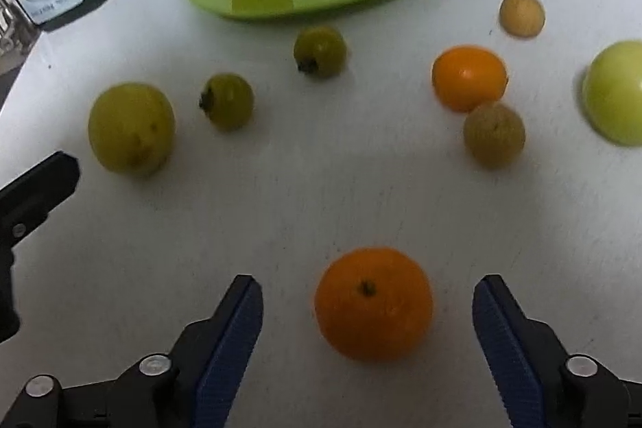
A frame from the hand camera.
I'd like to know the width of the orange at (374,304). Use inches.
In reality, the orange at (374,304) is 1.5 in wide.
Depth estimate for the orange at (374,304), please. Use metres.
In camera coordinates, the orange at (374,304) has a depth of 0.125 m.
